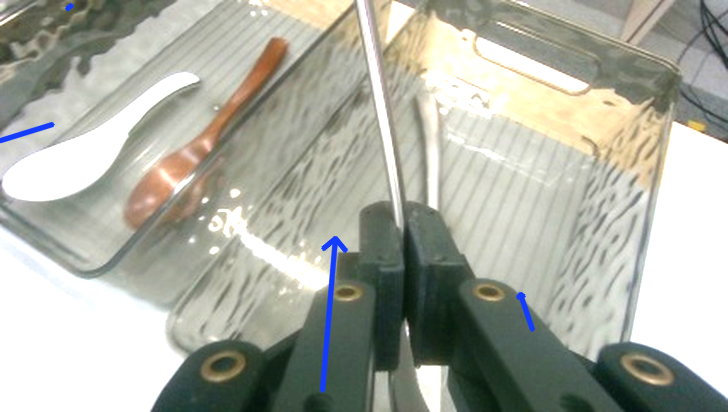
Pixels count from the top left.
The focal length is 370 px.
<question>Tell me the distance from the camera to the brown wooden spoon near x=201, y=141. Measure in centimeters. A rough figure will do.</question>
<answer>24</answer>
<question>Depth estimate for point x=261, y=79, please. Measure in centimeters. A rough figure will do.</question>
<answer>28</answer>
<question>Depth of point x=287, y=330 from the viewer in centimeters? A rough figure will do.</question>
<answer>21</answer>
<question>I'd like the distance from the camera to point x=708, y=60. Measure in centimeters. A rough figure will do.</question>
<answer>129</answer>
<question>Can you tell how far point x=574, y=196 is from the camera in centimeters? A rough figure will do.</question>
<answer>26</answer>
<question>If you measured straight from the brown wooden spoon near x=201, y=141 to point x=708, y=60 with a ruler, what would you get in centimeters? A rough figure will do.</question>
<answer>173</answer>
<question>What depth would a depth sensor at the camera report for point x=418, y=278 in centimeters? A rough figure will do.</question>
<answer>8</answer>
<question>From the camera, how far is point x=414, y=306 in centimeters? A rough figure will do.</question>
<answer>8</answer>
